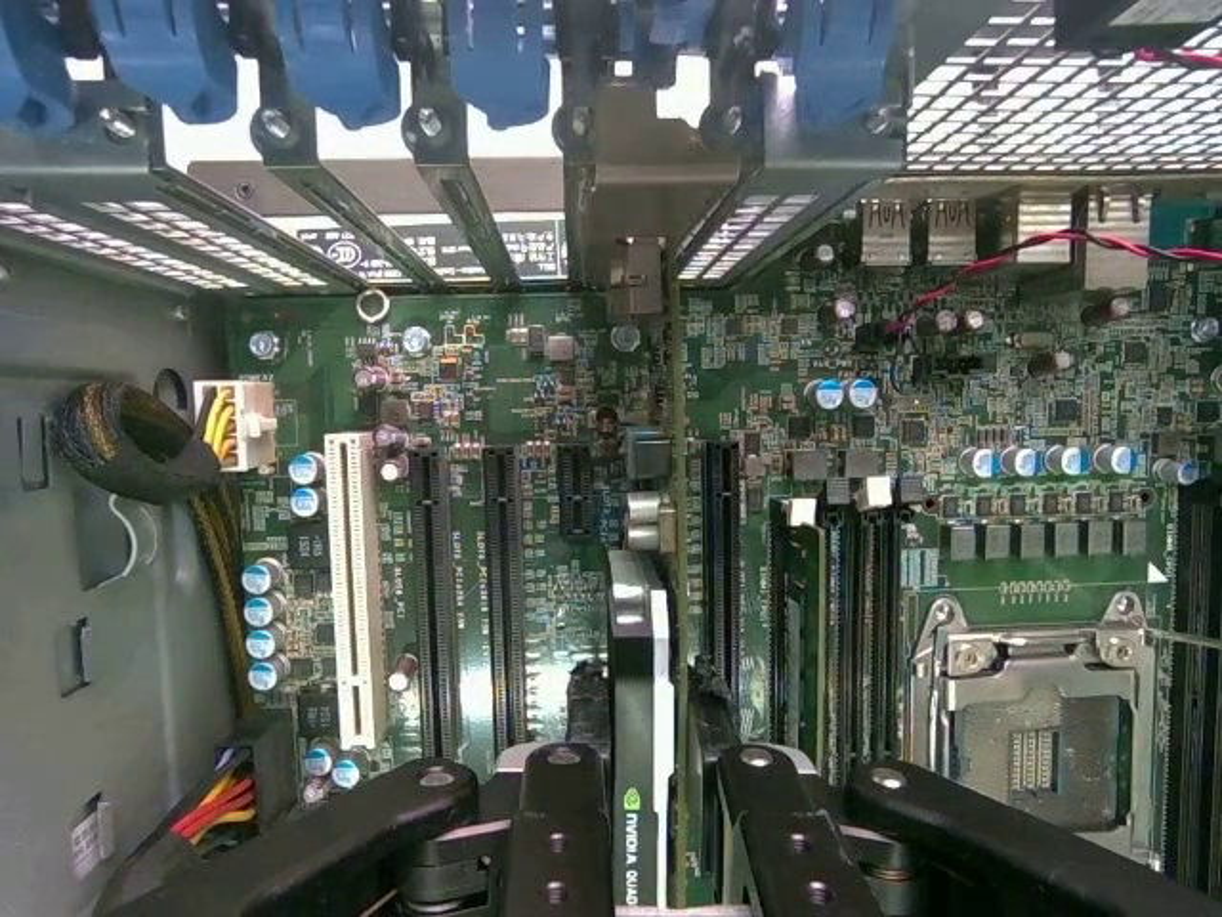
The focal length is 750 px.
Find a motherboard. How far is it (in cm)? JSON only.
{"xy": [919, 530], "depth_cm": 21.9}
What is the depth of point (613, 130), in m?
0.103
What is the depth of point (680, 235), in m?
0.146
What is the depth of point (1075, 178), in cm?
17.8
